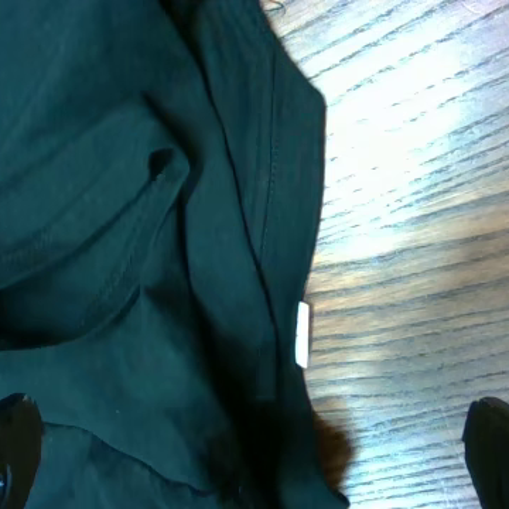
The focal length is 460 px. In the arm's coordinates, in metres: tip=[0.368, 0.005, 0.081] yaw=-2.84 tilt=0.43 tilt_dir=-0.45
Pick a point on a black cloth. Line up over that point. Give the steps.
Black cloth: at (62, 171)
Going straight down, the gripper lands at: (326, 311)
Gap right in the picture ~ -0.115 m
Gap up in the picture ~ 0.055 m
Picture right, in the arm's axes = (cos(yaw), sin(yaw)) = (cos(-2.84), sin(-2.84)) = (-0.955, -0.297)
Picture up, in the arm's axes = (-sin(yaw), cos(yaw)) = (0.297, -0.955)
Move = gap right * picture right + gap up * picture up = -0.115 * (-0.955, -0.297) + 0.055 * (0.297, -0.955) = (0.126, -0.018) m
Target = tip + move = (0.368, 0.005) + (0.126, -0.018) = (0.494, -0.013) m
Distance to move = sqrt(0.126**2 + (-0.018)**2) = 0.127 m
Lined up already (within 0.02 m)? 0.127 >= 0.02, so no
